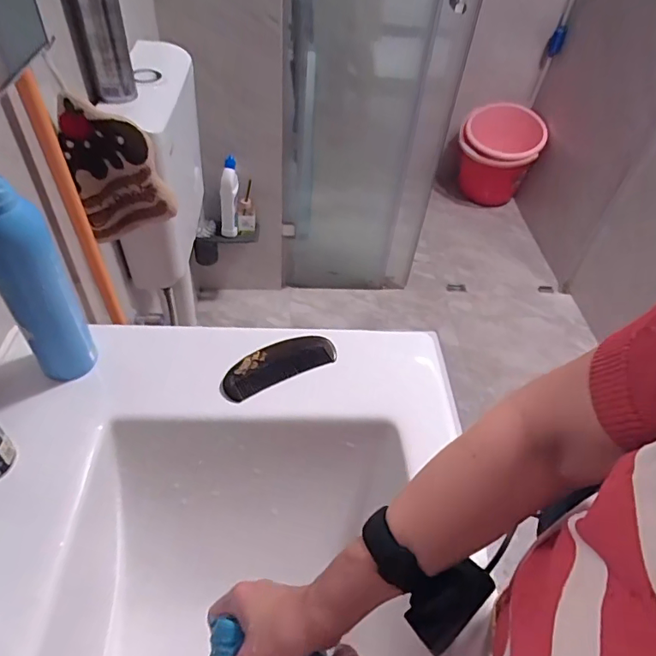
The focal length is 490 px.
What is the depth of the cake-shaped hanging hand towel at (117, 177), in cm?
74.1
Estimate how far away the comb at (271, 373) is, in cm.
58.4
